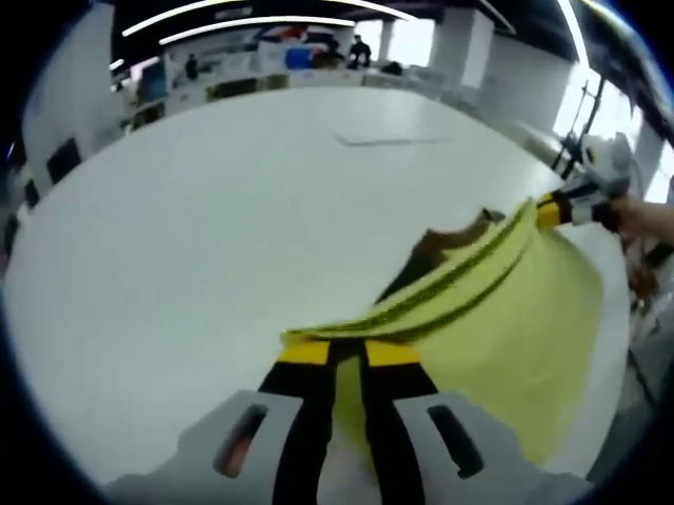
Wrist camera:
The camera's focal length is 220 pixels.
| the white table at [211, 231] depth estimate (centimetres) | 18 |
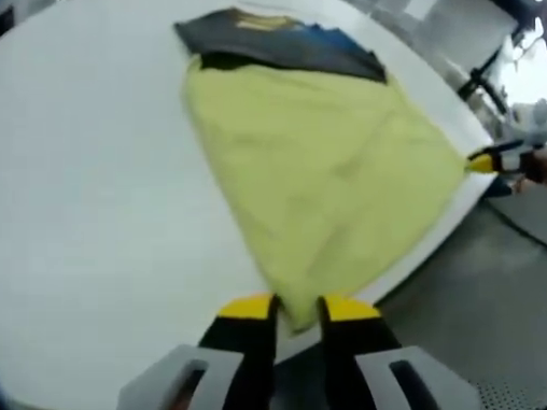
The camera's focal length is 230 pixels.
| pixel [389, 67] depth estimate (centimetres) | 39 |
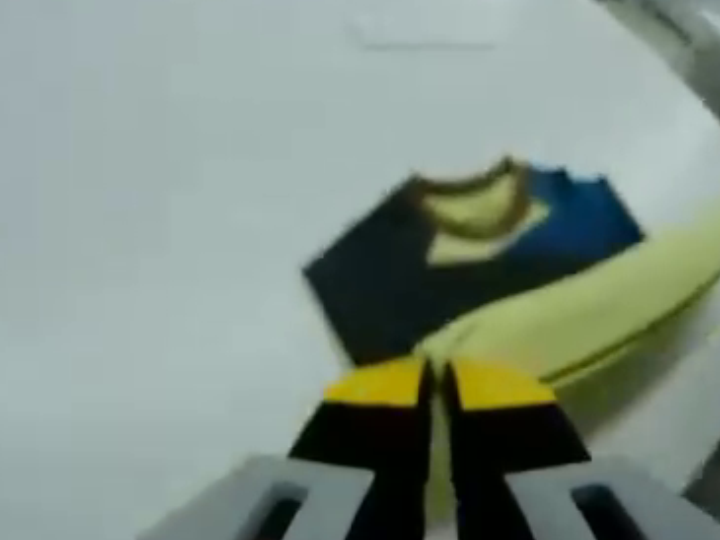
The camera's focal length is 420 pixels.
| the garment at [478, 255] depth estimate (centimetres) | 33 |
